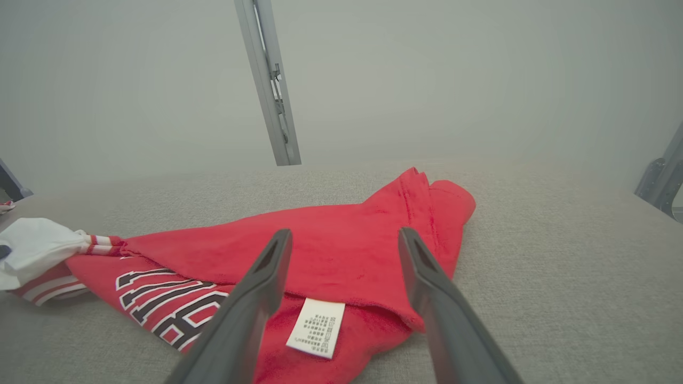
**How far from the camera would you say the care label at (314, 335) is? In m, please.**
0.144 meters

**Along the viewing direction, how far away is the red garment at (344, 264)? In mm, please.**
184 millimeters

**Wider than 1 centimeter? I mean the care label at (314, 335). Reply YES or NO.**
YES

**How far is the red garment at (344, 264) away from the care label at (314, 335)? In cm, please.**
5.2 centimeters

